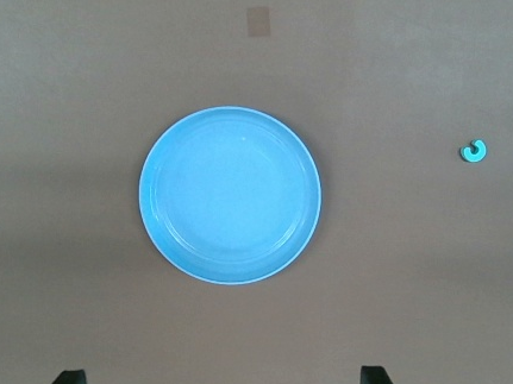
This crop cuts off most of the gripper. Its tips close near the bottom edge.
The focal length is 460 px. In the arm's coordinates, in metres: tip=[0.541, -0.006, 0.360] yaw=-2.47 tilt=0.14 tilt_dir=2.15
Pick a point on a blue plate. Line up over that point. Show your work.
Blue plate: pixel (230, 187)
Where the gripper would land: (250, 186)
Offset right in the picture ≈ -0.023 m
Offset up in the picture ≈ -0.001 m
Picture right, in the arm's axes = (cos(yaw), sin(yaw)) = (cos(-2.47), sin(-2.47)) = (-0.783, -0.622)
Picture up, in the arm's axes = (-sin(yaw), cos(yaw)) = (0.622, -0.783)
Move = offset right × picture right + offset up × picture up = -0.023 × (-0.783, -0.622) + (-0.001) × (0.622, -0.783) = (0.017, 0.015) m
Target = tip + move = (0.541, -0.006) + (0.017, 0.015) = (0.558, 0.009) m
Length of the move = √(0.017² + 0.015²) = 0.023 m
Lined up before the move (within 0.02 m)? 0.023 ≥ 0.02, so no
